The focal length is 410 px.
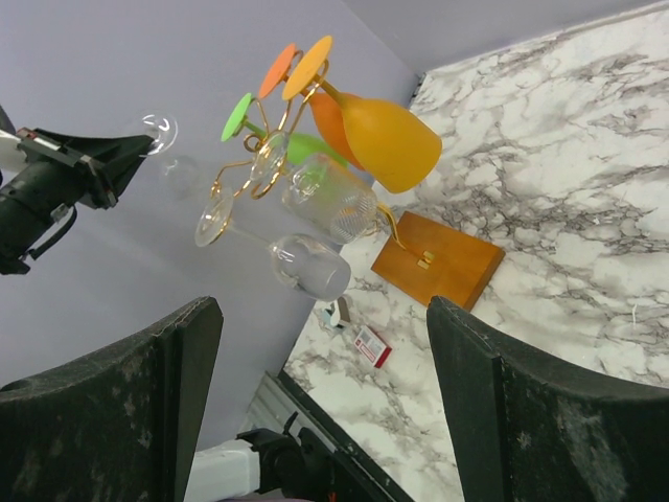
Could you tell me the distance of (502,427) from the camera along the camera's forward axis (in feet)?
0.266

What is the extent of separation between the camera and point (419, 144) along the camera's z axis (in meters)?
0.436

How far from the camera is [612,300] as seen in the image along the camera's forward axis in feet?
1.410

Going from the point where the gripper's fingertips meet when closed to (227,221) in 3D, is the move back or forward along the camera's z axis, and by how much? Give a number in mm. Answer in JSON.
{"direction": "forward", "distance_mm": 263}

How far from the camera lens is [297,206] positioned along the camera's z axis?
385 mm

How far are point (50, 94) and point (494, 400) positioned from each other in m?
0.736

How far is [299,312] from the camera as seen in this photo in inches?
34.71

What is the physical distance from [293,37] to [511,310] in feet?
2.066

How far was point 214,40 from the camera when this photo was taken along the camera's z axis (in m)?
0.704

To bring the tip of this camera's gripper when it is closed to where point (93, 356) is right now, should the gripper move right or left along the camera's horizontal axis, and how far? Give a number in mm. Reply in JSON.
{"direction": "left", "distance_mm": 50}

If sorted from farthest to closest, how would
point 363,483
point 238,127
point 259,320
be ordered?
point 259,320 → point 363,483 → point 238,127

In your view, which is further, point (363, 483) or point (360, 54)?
point (360, 54)

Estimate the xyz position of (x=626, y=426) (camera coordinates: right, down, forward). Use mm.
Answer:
(33, 19, 46)

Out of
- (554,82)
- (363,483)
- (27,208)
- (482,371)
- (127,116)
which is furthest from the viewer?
(127,116)

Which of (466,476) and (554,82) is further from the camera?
(554,82)

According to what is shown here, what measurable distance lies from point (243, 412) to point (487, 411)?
853mm

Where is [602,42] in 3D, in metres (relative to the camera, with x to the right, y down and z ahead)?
(0.377, -0.301, 0.576)

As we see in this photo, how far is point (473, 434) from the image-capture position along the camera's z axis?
0.099 m

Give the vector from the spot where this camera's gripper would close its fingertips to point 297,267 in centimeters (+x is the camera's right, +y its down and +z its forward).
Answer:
(-4.0, -0.5, 31.8)

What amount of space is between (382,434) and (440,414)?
0.102 m

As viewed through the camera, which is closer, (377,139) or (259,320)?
(377,139)

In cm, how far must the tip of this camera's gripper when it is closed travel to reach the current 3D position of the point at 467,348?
6.1

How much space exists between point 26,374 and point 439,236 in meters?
0.683

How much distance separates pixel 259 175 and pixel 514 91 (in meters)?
0.507

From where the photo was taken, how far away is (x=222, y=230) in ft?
1.355

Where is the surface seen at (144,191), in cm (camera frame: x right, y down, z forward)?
(-32.5, -10.4, 68.6)

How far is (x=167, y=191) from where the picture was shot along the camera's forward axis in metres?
0.704
